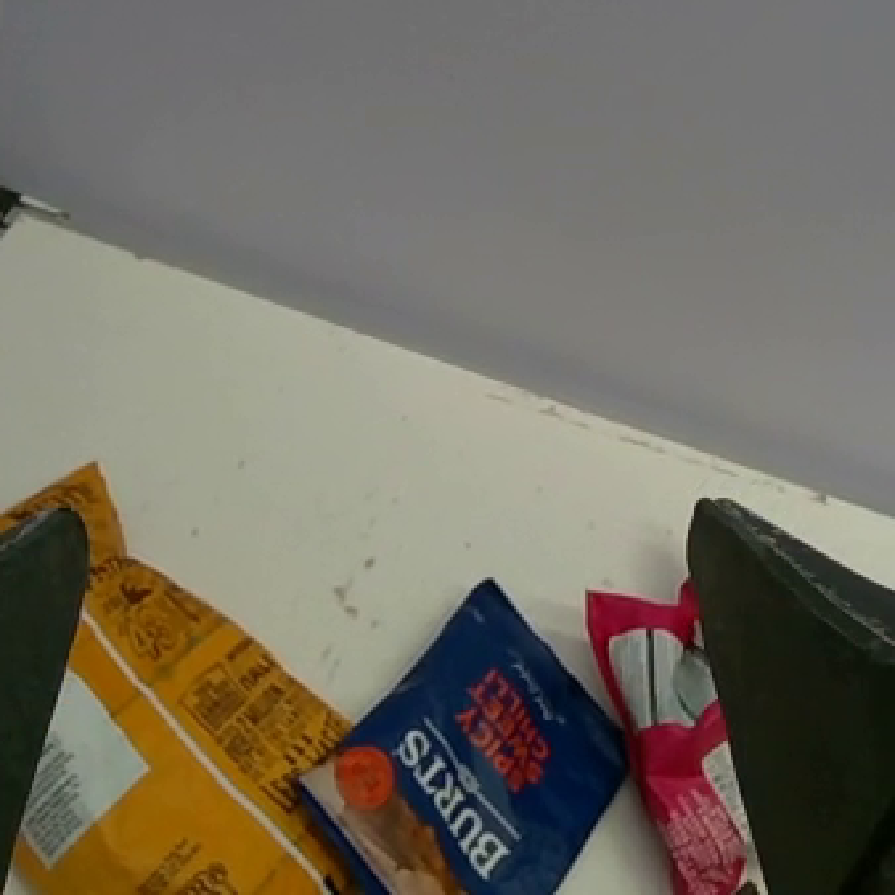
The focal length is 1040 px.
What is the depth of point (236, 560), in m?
0.597
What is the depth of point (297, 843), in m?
0.464
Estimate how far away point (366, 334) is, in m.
0.803
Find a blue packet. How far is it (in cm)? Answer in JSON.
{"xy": [462, 800], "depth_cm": 51.2}
